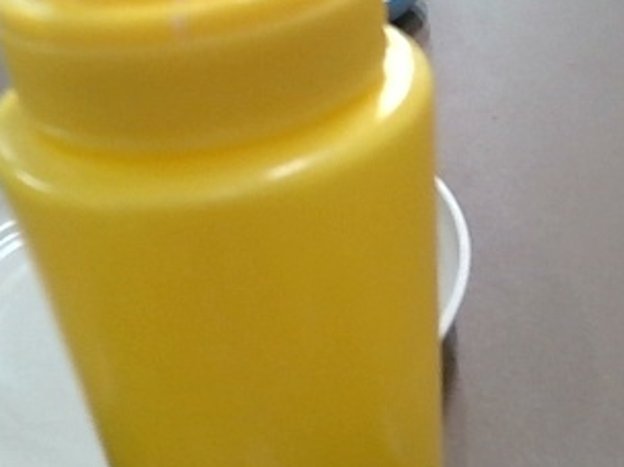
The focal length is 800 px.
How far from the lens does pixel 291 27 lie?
0.065 m

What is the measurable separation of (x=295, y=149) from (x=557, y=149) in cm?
29.2

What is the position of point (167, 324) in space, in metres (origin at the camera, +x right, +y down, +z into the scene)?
(-0.013, 0.008, 0.074)

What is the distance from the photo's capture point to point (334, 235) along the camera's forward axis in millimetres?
72

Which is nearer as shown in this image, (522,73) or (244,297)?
(244,297)

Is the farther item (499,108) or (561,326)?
(499,108)

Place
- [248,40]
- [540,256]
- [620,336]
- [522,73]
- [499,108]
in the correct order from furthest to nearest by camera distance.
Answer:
[522,73] > [499,108] > [540,256] > [620,336] > [248,40]

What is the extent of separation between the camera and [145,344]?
0.076 meters

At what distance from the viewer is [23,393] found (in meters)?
0.232

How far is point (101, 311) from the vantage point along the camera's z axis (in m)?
0.076

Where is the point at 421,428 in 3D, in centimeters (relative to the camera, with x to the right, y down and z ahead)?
(1.3, 2.4, 9.8)

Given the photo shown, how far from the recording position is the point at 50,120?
7.0 centimetres

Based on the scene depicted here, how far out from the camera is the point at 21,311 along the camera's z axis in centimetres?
26.6

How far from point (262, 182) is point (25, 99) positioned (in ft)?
0.079

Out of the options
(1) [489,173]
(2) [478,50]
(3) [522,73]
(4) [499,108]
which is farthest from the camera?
(2) [478,50]

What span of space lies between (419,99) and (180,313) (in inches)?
1.19

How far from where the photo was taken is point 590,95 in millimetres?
376

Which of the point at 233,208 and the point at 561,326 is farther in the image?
the point at 561,326

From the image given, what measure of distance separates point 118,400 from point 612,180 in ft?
0.888

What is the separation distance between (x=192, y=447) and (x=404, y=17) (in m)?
0.438

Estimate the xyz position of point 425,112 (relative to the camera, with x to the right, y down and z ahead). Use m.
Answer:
(0.011, -0.012, 0.078)

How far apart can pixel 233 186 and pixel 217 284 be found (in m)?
0.010

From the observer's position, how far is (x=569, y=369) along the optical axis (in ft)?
0.756
